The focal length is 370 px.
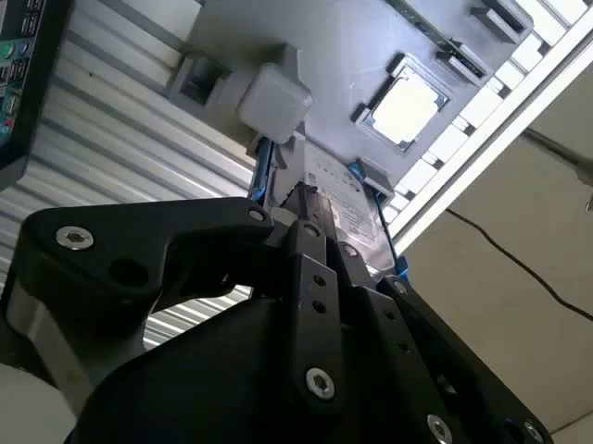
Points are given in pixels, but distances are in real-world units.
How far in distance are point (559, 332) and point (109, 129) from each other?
84.71 inches

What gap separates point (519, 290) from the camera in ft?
5.257

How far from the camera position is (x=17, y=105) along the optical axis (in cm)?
28.4

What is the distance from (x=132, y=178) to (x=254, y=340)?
1.027 feet

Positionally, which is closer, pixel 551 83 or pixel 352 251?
pixel 352 251

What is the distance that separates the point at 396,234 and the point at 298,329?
0.331 meters

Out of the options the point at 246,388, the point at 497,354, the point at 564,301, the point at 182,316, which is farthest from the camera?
the point at 497,354

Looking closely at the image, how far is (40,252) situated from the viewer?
6.5 centimetres

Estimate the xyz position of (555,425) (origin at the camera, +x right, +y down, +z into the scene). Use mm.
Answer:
(1635, 1295, 2280)

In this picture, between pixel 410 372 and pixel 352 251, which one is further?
pixel 352 251

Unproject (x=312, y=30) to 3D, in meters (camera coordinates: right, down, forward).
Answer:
(0.014, -0.145, 0.278)

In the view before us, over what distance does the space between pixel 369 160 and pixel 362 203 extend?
0.067 m

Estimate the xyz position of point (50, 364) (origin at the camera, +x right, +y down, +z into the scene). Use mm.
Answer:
(-47, 28, 70)

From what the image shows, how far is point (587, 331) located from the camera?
1.769m

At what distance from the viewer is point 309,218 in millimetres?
141

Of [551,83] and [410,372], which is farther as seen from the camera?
[551,83]

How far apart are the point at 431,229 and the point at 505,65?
1.161m

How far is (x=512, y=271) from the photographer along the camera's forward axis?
1.535 metres

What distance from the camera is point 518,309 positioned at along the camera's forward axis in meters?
1.674

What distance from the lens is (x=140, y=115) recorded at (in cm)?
31.6

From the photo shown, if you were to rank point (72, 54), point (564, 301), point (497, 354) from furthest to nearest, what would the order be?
point (497, 354), point (564, 301), point (72, 54)

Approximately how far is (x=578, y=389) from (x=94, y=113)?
2.702 metres

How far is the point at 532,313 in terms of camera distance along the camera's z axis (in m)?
1.689
